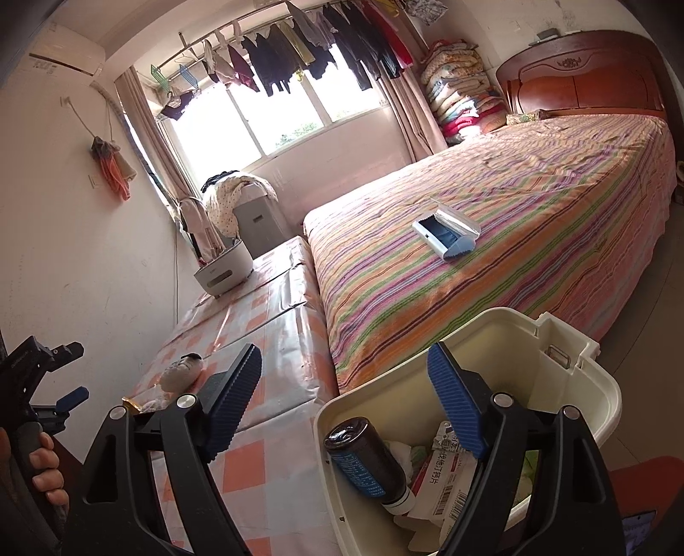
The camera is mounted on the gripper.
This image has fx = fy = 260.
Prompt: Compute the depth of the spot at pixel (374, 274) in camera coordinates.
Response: roughly 42.5 cm

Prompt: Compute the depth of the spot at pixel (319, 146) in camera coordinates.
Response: roughly 250.3 cm

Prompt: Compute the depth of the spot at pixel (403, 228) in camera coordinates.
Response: roughly 53.5 cm

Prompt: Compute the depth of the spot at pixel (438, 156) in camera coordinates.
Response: roughly 130.2 cm

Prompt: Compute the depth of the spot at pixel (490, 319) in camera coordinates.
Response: roughly 22.4 cm

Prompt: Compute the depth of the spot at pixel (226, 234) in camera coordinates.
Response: roughly 200.7 cm

